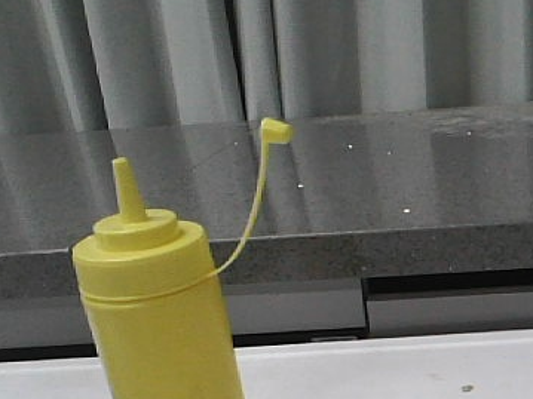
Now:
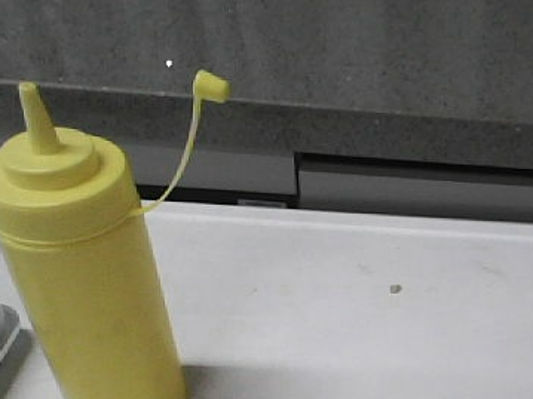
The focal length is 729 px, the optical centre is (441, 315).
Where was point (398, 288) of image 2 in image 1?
[469, 387]
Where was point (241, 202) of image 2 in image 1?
[314, 339]
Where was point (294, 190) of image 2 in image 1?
[364, 322]
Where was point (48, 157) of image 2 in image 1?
[135, 224]
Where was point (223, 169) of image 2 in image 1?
[297, 308]
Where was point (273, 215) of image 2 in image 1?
[345, 346]
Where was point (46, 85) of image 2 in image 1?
hidden
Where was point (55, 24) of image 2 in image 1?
hidden
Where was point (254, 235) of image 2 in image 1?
[327, 361]
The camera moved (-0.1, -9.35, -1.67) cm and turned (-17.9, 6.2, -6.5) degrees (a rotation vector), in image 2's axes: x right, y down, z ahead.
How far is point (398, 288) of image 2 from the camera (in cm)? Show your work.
Same point in image 1: (469, 387)
Lens distortion: small
With the camera's turn undone = (469, 387) rotated by (17.9, -6.2, 6.5) degrees = (394, 155)
Parallax in y = 155 - 288 = -133 px
Pixels from centre = 155 - 315 = -160 px
Depth = (focal length * move down - pixels from centre * move ahead) / parallax = (729 * (-9.35) - (-160) * (-1.67)) / (-133) = (-6816.15 - 267.2) / (-133) = -7083.35 / (-133) = 53.3 cm
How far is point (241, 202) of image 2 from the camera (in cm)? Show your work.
Same point in image 1: (314, 339)
Lens distortion: small
With the camera's turn undone = (314, 339) rotated by (17.9, -6.2, 6.5) degrees = (234, 83)
Parallax in y = 83 - 202 = -119 px
Pixels from centre = 83 - 315 = -232 px
Depth = (focal length * move down - pixels from centre * move ahead) / parallax = (729 * (-9.35) - (-232) * (-1.67)) / (-119) = (-6816.15 - 387.44) / (-119) = -7203.59 / (-119) = 60.5 cm
